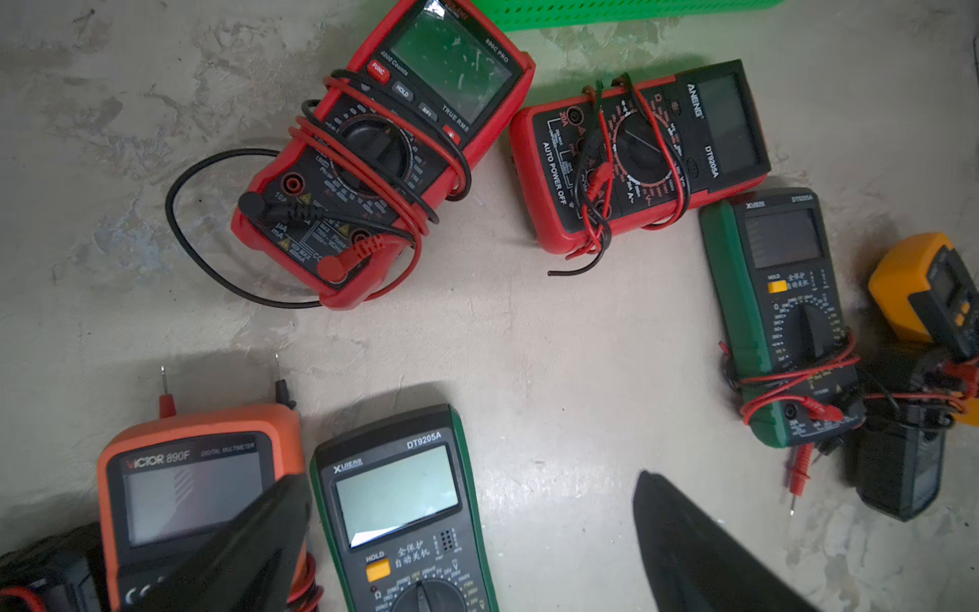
Relative to where the gripper currently aims, the red meter near (423,100) lies one inch left and four inches up.
From the end effector fingertips to the orange multimeter near (185,468) it is six inches.
Ignoring sideways offset, the red meter near (423,100) is ahead of the fingertips along the gripper's pointing direction by five inches.
The side of the gripper that the green multimeter near (392,475) is on is the left.
The green multimeter near (392,475) is at a depth of seven inches.
